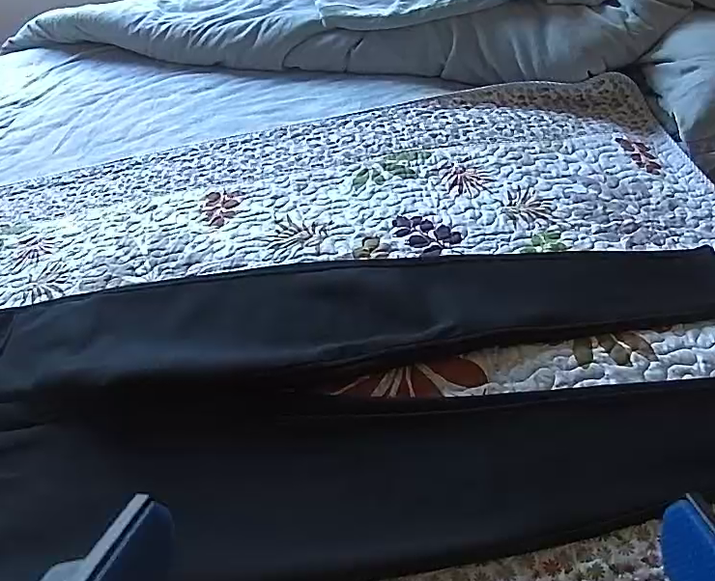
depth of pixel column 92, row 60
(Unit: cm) 138.4 cm.
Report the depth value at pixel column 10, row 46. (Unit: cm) 154.5 cm.
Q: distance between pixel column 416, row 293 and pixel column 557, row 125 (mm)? 453 mm.
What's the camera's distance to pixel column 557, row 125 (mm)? 866 mm.
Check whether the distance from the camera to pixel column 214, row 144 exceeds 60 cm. Yes.
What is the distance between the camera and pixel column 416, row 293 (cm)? 59.3 cm.
